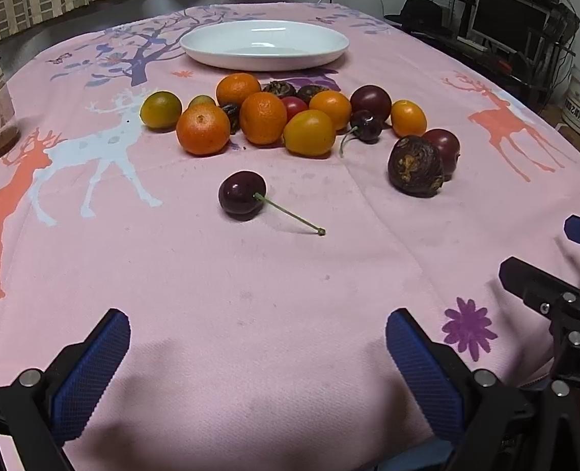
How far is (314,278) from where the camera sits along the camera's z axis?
0.163 m

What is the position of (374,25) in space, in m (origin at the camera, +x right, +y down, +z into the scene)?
(0.203, -0.464, 0.570)

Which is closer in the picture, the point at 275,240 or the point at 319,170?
the point at 275,240

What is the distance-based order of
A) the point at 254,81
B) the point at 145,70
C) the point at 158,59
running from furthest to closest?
the point at 158,59 > the point at 145,70 > the point at 254,81

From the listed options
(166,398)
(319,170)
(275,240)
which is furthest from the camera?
(319,170)

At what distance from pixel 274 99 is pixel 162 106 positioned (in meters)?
0.105

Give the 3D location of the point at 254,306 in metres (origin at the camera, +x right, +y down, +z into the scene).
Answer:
(-0.017, 0.035, 0.152)

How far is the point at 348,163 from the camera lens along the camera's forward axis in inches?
9.50

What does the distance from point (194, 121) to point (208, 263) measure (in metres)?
0.118

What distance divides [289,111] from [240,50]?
0.261 meters

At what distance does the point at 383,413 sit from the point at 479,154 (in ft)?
0.875

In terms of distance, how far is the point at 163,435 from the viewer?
0.104 m

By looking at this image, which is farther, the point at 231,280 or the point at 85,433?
the point at 231,280

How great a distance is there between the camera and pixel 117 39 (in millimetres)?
502

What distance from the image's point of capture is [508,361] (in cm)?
12.7

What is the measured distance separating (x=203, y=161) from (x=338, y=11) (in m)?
0.739

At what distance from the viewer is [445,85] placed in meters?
0.383

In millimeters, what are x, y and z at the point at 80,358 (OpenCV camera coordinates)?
(-59, 36, 70)

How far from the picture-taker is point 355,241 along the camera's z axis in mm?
184

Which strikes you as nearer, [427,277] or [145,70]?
[427,277]

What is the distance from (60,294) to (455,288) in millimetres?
227

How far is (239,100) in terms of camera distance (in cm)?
27.3

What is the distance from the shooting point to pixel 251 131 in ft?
0.786
